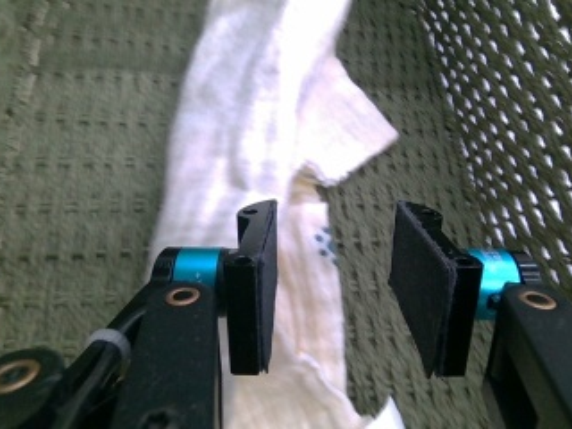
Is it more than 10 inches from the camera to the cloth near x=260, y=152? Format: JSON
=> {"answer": false}
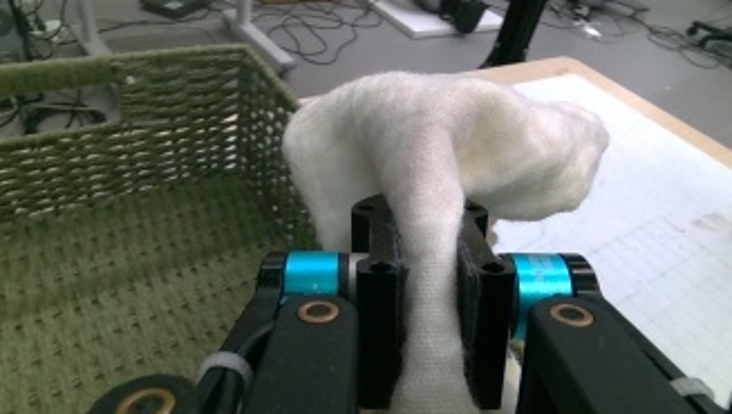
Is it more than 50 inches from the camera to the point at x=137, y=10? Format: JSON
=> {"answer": true}
